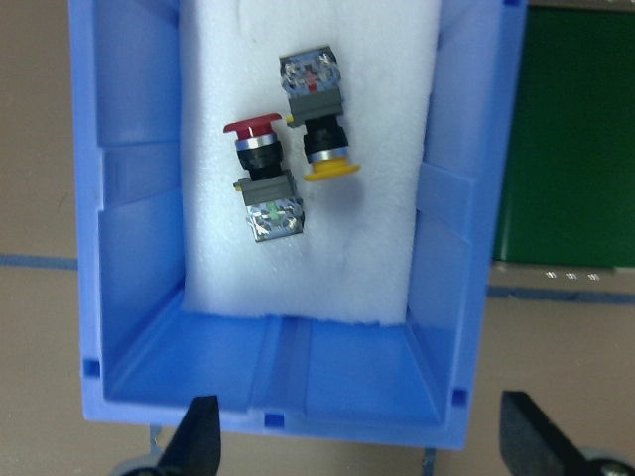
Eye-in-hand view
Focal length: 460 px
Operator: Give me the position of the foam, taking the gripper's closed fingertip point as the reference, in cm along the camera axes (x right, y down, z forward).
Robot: (0.4, -3.6, 16.9)
